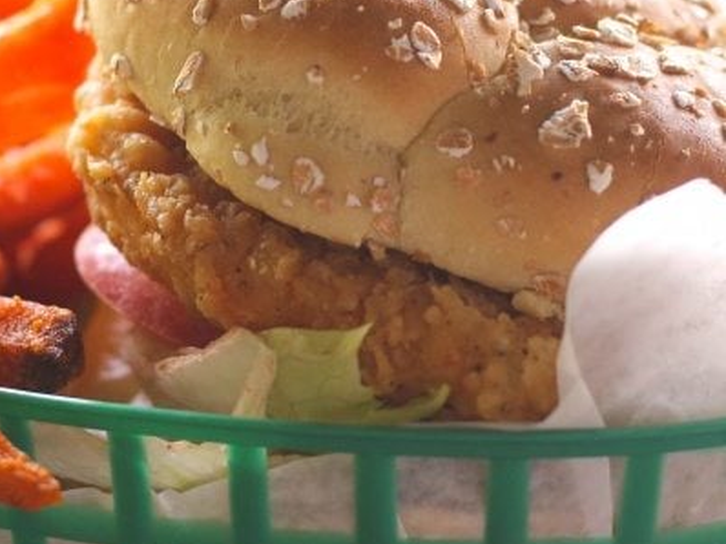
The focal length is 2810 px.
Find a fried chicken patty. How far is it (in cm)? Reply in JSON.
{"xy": [305, 272], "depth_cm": 45.2}
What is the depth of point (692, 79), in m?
0.46
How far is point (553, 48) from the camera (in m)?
0.46
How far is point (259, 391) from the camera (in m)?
0.45
